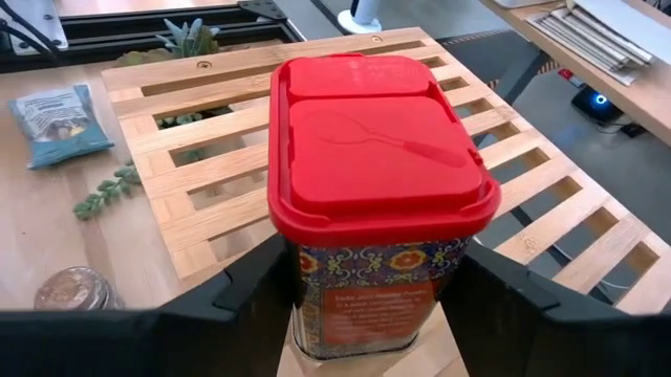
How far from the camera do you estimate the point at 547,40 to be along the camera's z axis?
780 mm

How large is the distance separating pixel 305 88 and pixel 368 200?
0.035m

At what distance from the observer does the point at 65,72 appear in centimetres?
40.0

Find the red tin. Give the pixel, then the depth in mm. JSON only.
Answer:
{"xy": [379, 179], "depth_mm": 65}

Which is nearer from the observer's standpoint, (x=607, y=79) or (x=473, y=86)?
(x=473, y=86)

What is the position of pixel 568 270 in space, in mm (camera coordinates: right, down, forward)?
(122, 44, 175)

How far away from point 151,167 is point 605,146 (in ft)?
7.926

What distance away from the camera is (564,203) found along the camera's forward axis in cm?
20.5

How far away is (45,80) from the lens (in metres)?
0.386

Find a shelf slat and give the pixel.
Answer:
(368, 363)

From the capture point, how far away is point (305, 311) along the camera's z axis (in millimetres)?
92

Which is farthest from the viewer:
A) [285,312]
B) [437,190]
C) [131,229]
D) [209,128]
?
[131,229]

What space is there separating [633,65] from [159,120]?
1001 mm

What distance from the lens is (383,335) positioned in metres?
0.108

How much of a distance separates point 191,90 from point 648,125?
2.916 ft

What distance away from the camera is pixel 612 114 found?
75.69 inches

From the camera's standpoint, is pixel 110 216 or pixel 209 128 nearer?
pixel 209 128

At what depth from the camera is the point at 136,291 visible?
0.279m

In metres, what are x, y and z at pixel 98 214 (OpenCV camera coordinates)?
(-0.217, 0.026, 0.309)
